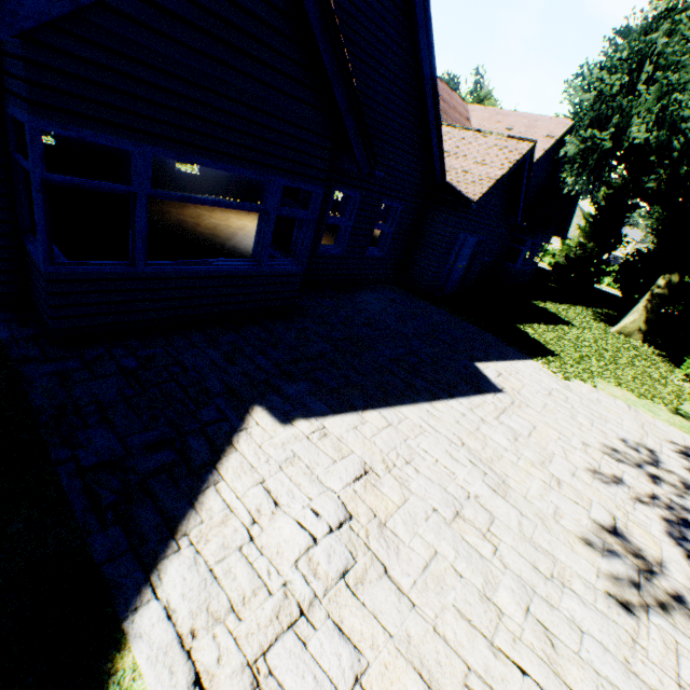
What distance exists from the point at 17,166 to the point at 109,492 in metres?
4.17

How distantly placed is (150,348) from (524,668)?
5.38 meters

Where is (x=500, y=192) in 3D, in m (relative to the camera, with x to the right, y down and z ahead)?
(5.52, -5.41, 12.23)

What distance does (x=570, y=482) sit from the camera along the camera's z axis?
197 inches

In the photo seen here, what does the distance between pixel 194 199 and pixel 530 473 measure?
6.14 metres

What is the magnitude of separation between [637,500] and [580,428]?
1662 millimetres

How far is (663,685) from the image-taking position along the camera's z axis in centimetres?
291

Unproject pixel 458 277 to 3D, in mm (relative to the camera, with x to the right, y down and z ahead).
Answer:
(4446, -2634, 13484)

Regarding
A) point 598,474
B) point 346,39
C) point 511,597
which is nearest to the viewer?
point 511,597

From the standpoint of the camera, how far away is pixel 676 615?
11.6 feet

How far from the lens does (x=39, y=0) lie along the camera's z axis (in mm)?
2729

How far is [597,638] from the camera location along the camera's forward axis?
3.10m

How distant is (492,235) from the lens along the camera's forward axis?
45.0 ft

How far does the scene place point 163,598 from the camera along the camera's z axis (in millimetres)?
2457

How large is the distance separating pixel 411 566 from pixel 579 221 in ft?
182

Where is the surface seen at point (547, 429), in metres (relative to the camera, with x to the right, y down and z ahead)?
(3.62, 1.51, 6.17)

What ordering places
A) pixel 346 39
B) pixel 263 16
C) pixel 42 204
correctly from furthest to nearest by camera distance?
pixel 346 39
pixel 263 16
pixel 42 204

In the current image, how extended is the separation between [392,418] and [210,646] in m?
3.38

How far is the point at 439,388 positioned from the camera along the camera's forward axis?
637cm

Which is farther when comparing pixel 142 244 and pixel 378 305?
pixel 378 305

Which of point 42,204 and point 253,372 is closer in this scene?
point 42,204

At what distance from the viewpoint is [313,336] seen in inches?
266

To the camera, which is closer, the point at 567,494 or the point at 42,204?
the point at 42,204
